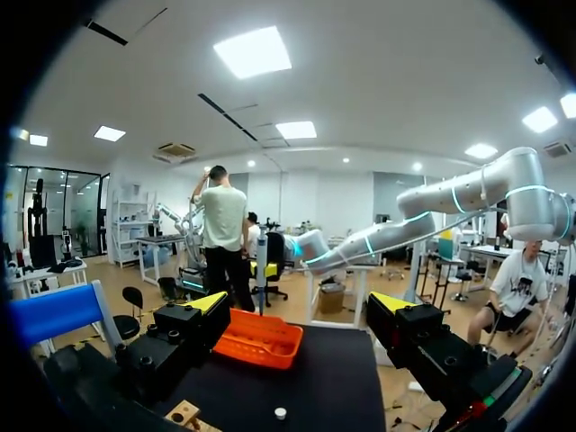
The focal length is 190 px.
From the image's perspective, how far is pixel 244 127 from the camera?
2789 millimetres

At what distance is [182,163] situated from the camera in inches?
159.90

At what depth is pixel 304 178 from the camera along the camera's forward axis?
5223 mm

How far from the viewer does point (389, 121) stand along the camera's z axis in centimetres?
235.9

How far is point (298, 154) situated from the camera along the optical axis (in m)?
3.97

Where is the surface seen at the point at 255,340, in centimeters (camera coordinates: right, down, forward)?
(-13.5, 37.8, 53.1)

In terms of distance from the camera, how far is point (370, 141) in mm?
3233

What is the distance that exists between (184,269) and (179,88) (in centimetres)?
247.7

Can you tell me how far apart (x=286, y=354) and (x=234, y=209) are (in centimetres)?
148.4

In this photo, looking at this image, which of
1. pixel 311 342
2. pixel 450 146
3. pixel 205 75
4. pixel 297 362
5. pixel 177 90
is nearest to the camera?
pixel 297 362

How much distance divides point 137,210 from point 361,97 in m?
5.07

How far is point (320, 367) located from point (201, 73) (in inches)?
94.02

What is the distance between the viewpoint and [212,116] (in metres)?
2.29

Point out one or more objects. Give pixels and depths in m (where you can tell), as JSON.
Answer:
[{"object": "stopper", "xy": [280, 413]}, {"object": "orange basket", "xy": [262, 337], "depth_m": 0.537}]

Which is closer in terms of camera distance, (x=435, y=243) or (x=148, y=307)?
(x=148, y=307)

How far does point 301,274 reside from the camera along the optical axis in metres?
3.77

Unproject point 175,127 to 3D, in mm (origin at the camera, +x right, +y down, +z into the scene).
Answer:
(-1996, -1600, 2372)

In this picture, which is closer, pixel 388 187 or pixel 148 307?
pixel 148 307
